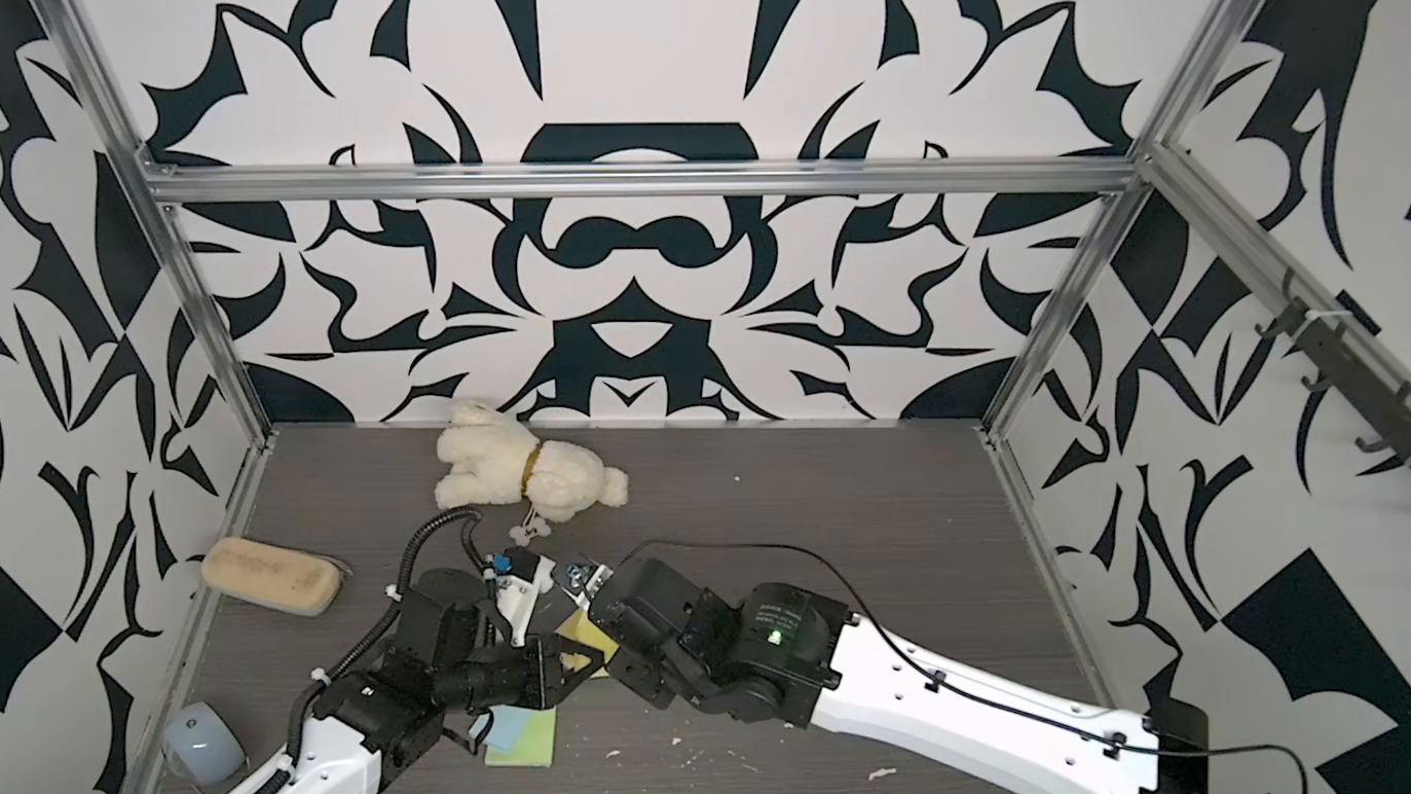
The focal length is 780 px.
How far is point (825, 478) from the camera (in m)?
1.182
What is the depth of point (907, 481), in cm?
118.2
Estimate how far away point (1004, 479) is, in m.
1.209
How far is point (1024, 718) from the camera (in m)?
0.447
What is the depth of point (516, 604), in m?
0.728
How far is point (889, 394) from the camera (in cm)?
123.1
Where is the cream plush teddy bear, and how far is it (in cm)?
(485, 455), 105.3 cm
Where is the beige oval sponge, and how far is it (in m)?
(297, 580), 0.990 m
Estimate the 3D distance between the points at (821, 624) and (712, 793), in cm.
44.9
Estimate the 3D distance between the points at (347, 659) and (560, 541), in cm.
48.7
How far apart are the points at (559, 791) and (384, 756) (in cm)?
36.7
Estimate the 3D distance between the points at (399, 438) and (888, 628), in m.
0.900
